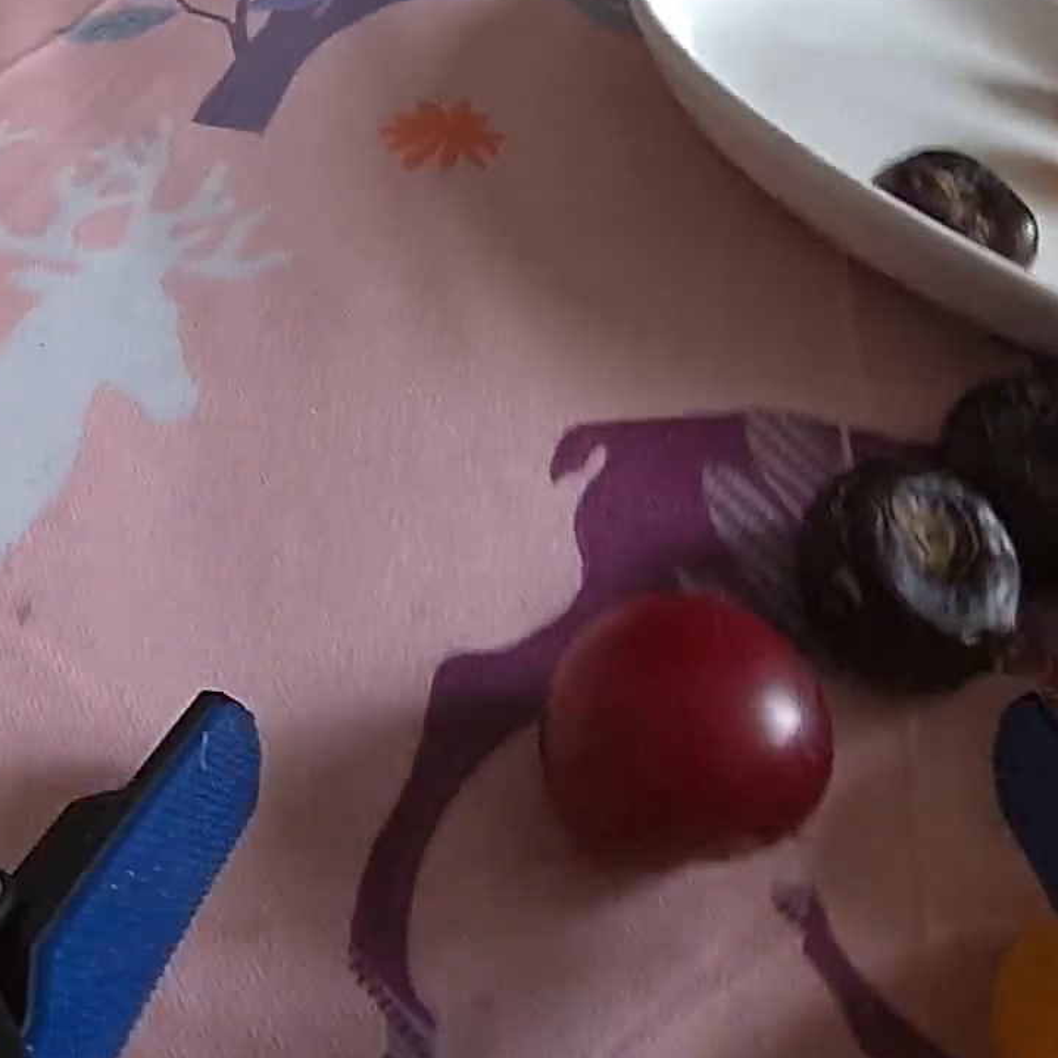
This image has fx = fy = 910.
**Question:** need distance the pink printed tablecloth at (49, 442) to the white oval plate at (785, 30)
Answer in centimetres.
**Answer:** Estimated: 26.2 cm.

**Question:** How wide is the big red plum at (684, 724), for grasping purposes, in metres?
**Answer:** The big red plum at (684, 724): about 0.037 m.

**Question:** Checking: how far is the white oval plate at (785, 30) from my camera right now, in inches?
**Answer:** About 11.4 in from the camera.

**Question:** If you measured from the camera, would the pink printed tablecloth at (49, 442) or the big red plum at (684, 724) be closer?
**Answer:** Pretty sure it's the big red plum.

